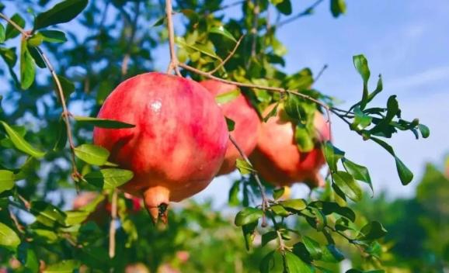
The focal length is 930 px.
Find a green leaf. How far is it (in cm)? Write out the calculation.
Position in the image: (103, 122)
Endpoints: (73, 117), (134, 126)
Apparent size = √((134 − 73)² + (126 − 117)²) = 62 px
True size ≈ 4.1 cm
Depth = focal length × true size / apparent size = 930 × 4.1 / 62 = 61.5 cm
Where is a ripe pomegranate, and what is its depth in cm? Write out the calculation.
Position in the image: (165, 138)
Endpoints: (143, 74), (183, 198)
Apparent size = √((183 − 143)² + (198 − 74)²) = 130 px
True size ≈ 9.0 cm
Depth = focal length × true size / apparent size = 930 × 9.0 / 130 = 64.4 cm
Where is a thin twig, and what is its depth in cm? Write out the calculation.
Position in the image: (262, 88)
Endpoints: (178, 64), (330, 109)
Apparent size = √((330 − 178)² + (109 − 64)²) = 159 px
True size ≈ 11.6 cm
Depth = focal length × true size / apparent size = 930 × 11.6 / 159 = 67.8 cm
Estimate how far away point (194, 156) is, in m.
0.635
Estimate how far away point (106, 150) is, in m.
0.637
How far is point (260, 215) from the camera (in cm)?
64.1
